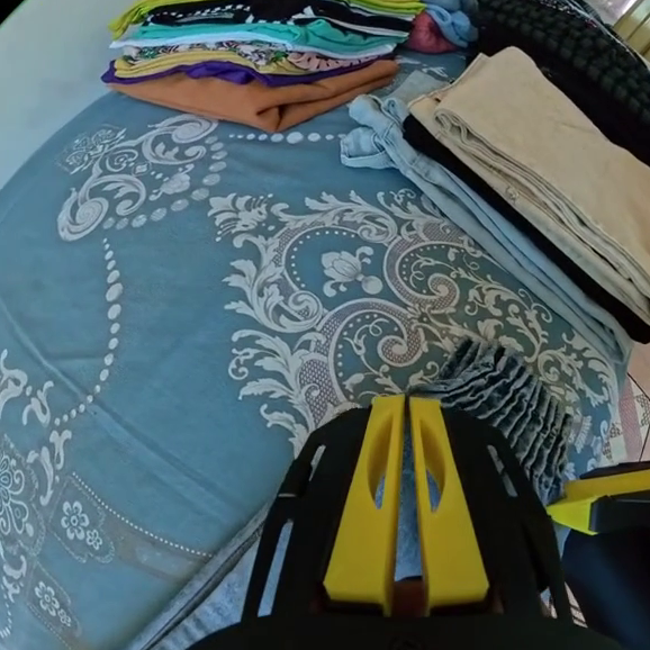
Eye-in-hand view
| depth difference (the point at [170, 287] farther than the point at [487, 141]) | 7.3 cm |
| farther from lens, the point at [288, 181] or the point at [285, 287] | The point at [288, 181] |
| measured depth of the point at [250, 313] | 35.4 cm |
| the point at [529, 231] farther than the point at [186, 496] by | 6.5 cm |
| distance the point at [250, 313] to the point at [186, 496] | 20.2 cm |
